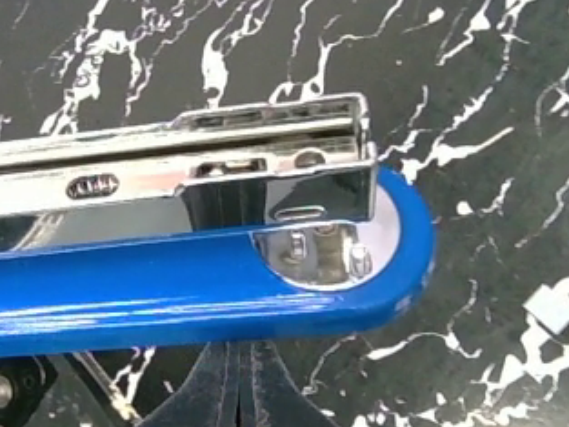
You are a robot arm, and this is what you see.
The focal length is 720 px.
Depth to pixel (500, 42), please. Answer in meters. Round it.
0.32 m
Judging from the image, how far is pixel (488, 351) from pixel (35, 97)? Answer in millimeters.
322 mm
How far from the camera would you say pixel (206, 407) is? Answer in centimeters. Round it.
10 cm
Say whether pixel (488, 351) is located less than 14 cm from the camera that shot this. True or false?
false
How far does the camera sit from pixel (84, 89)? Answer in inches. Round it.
17 in
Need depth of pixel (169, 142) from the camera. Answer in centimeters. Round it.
12 cm
